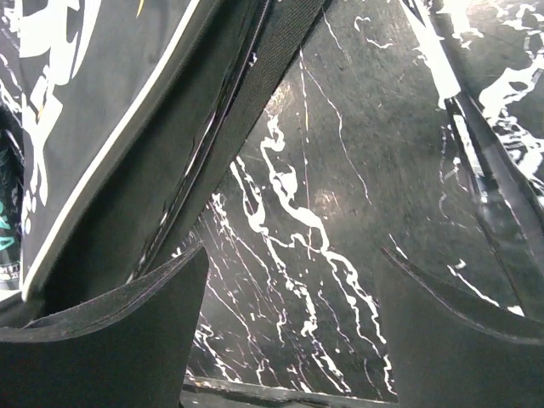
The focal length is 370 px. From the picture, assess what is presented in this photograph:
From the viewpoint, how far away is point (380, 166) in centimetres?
21.0

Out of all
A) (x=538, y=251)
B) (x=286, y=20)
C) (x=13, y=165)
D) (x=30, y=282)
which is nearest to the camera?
(x=538, y=251)

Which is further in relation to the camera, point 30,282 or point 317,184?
point 30,282

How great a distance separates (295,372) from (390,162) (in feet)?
0.771

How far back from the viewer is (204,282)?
0.154 metres

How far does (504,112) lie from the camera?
16.3cm

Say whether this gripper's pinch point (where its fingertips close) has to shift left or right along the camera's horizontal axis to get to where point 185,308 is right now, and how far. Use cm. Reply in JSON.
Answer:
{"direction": "left", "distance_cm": 3.6}

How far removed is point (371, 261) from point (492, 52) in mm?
139

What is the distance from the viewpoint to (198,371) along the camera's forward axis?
459 millimetres

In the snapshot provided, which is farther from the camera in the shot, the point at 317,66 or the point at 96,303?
the point at 317,66

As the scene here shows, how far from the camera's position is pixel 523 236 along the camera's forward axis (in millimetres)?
181

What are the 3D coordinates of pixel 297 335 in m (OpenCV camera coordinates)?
(0.023, 0.115, 0.318)

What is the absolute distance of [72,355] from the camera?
6.2 cm

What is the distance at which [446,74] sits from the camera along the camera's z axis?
0.170 m

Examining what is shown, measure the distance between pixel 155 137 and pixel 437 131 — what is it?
19.2 cm

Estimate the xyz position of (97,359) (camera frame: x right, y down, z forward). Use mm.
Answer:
(-32, 29, 70)

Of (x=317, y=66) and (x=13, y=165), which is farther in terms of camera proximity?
(x=13, y=165)

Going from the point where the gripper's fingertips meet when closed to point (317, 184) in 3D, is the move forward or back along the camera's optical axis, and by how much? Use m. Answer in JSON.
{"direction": "forward", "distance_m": 0.091}

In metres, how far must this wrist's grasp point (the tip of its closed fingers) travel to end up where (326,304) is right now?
0.150

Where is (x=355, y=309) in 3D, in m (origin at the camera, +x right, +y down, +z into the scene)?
(0.062, 0.079, 0.268)

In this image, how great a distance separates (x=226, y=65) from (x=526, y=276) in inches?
8.39

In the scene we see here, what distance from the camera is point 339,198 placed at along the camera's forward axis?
0.769 feet

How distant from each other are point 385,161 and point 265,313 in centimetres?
18.8

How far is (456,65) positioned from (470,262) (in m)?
0.108

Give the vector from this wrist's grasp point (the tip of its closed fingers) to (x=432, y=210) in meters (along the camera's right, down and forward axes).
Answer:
(0.084, -0.018, 0.054)

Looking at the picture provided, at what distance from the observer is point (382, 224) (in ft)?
0.737

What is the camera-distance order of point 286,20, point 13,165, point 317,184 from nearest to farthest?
point 286,20
point 317,184
point 13,165
